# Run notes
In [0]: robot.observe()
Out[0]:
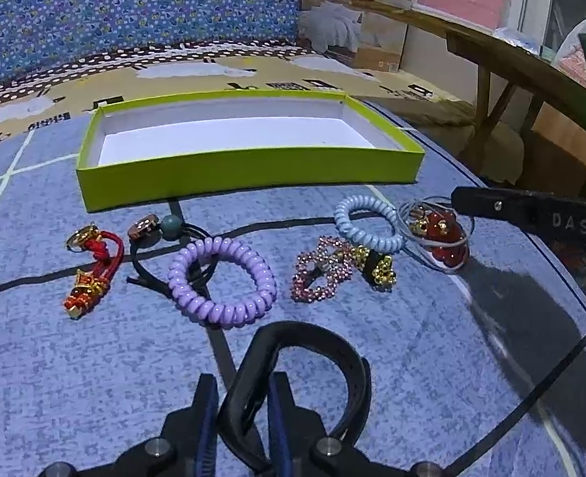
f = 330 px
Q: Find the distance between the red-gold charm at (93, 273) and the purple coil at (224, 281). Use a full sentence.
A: The distance of the red-gold charm at (93, 273) from the purple coil at (224, 281) is about 7 cm.
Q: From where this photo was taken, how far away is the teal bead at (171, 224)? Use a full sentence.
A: From the look of it, the teal bead at (171, 224) is 18 cm from the camera.
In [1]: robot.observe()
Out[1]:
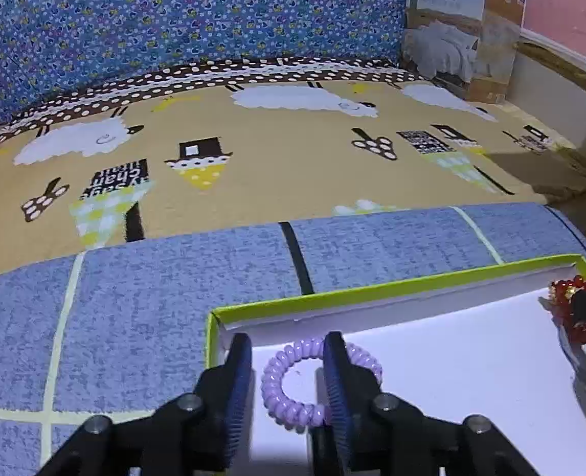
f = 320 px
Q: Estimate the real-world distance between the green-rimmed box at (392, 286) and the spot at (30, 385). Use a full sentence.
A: The vector from the green-rimmed box at (392, 286) to the spot at (30, 385) has a length of 21 cm.
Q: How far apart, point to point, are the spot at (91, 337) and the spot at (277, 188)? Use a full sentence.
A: The segment joining the spot at (91, 337) and the spot at (277, 188) has a length of 29 cm.
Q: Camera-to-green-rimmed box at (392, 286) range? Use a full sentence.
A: From the viewpoint of this photo, the green-rimmed box at (392, 286) is 15 cm away.
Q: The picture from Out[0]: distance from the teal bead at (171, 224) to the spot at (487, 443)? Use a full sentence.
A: Measured in 3D, the distance from the teal bead at (171, 224) to the spot at (487, 443) is 20 cm.
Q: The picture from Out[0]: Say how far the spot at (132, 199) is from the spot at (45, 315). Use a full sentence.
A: As the crow flies, the spot at (132, 199) to the spot at (45, 315) is 10 cm.
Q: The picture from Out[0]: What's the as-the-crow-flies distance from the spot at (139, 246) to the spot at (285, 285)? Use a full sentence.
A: The spot at (285, 285) lies at a distance from the spot at (139, 246) of about 9 cm.
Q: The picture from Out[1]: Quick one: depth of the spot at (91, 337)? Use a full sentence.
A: The distance from the camera to the spot at (91, 337) comes out to 15 cm.
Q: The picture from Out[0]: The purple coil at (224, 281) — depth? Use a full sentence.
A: Measured from the camera, the purple coil at (224, 281) is 16 cm away.
